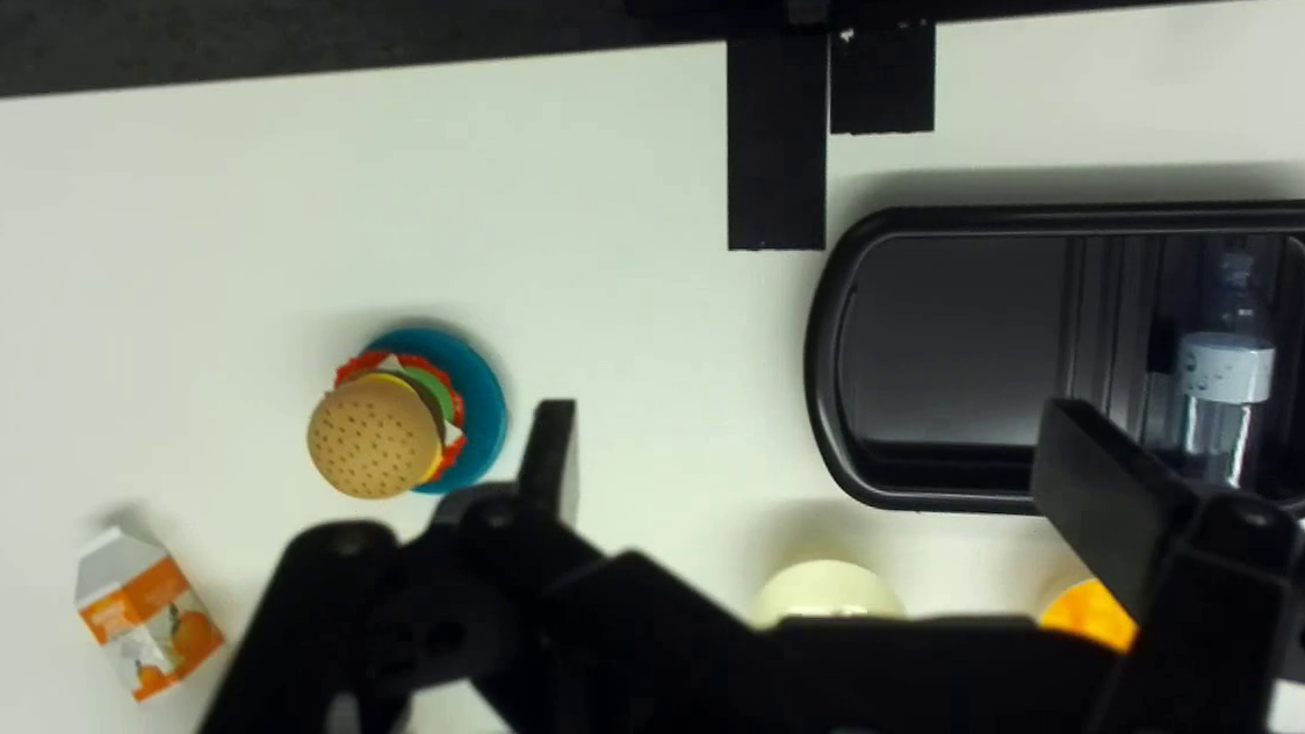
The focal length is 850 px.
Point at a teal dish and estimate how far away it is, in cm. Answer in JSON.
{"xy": [488, 409], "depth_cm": 48.3}
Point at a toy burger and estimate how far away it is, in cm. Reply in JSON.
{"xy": [376, 438], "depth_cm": 43.7}
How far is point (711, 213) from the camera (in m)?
0.452
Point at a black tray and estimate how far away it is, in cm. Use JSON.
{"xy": [960, 340], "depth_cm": 43.7}
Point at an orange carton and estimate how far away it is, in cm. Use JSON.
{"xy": [151, 619], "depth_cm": 52.0}
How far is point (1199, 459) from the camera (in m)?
0.409
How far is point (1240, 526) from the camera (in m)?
0.112
